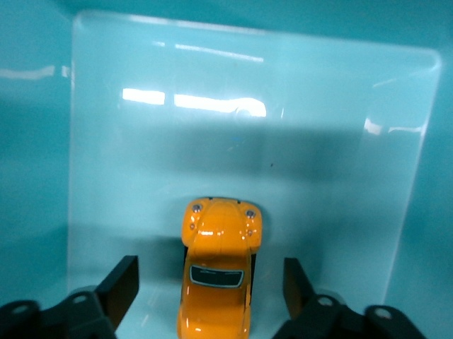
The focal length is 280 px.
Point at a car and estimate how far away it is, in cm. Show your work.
Position in the image: (221, 233)
Opposite edges: (184, 267), (253, 270)
Apparent span = sqrt((253 - 184)**2 + (270 - 267)**2) = 69 px
Actual span ~ 3.9 cm
Depth = focal length * actual span / apparent span = 280 * 3.9 / 69 = 15.8 cm
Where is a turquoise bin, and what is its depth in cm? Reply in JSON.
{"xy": [306, 109], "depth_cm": 16.7}
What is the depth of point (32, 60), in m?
0.140
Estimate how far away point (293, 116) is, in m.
0.168
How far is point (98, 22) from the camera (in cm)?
16.2
